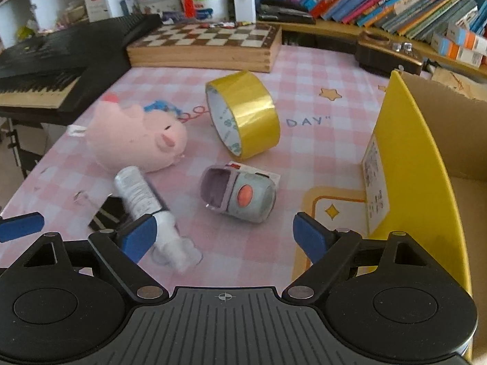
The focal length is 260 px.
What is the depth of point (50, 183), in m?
0.278
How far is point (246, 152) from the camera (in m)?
0.251
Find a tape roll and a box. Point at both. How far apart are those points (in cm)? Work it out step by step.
Tape roll: pixel (241, 107), depth ≈ 23.0 cm
Box: pixel (444, 169), depth ≈ 10.0 cm
Gap across the image ≈ 11.4 cm
Depth gap = 23.0 - 10.0 = 13.0 cm
Distance = √(gap across the image² + depth gap²) = √(11.4² + 13.0²) = 17.3 cm
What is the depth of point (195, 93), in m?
0.386
